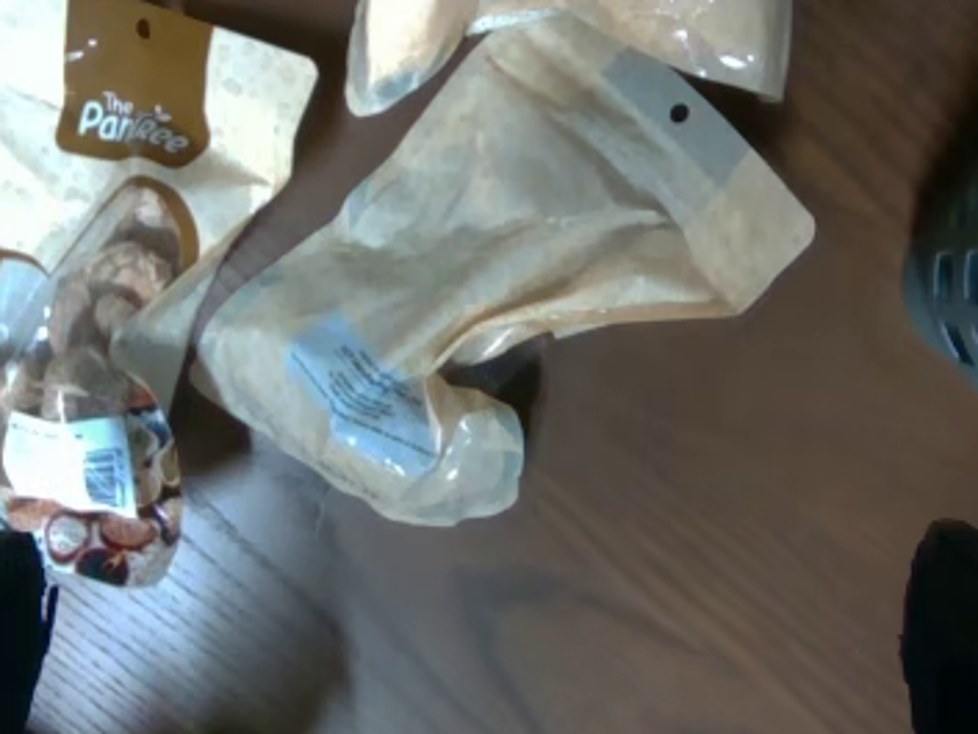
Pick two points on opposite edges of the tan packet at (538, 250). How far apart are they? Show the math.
Physical size ≈ 20.2 cm
Endpoints: (320, 469), (694, 95)
Apparent size = √((694 − 320)² + (469 − 95)²) = 529 px
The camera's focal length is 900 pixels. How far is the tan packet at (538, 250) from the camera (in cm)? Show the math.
Distance from the camera = focal length × physical size ÷ apparent size = 900 × 20.2 ÷ 529 = 34.4 cm
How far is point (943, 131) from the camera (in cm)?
37.9
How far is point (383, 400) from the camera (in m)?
0.32
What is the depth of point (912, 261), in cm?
37.1
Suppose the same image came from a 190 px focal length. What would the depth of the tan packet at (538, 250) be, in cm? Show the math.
Distance from the camera = focal length × physical size ÷ apparent size = 190 × 20.2 ÷ 529 = 7.3 cm
